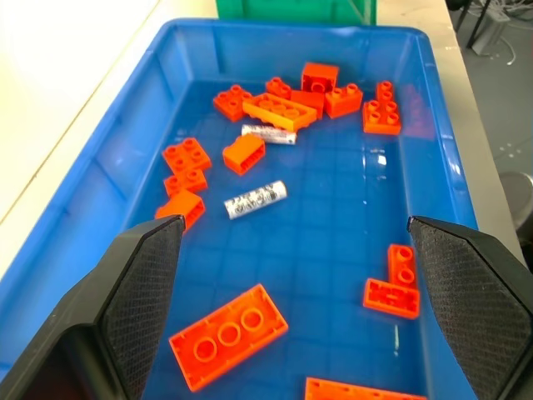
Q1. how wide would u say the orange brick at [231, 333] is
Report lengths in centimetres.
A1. Approx. 3.1 cm

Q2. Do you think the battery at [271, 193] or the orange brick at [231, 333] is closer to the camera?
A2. The orange brick

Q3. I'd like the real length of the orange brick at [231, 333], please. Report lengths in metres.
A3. Approx. 0.061 m

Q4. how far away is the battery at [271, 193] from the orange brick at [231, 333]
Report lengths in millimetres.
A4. Approx. 99 mm

